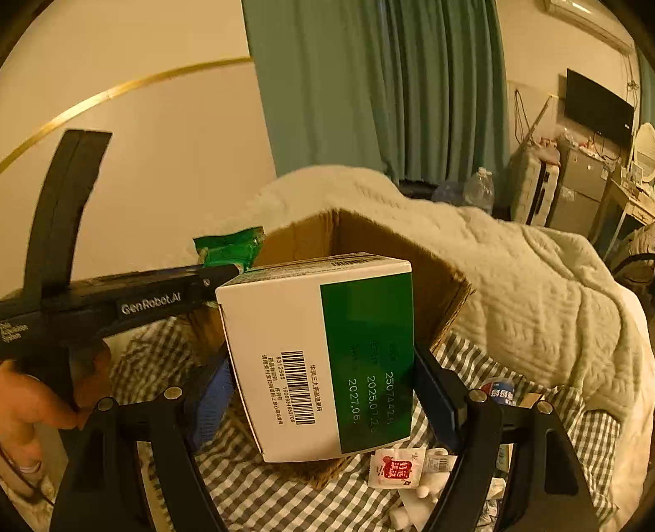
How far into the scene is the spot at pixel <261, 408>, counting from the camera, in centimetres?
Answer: Roughly 9.1cm.
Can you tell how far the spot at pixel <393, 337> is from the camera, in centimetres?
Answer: Roughly 9.5cm.
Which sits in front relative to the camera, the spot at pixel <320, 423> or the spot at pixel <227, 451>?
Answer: The spot at pixel <320, 423>.
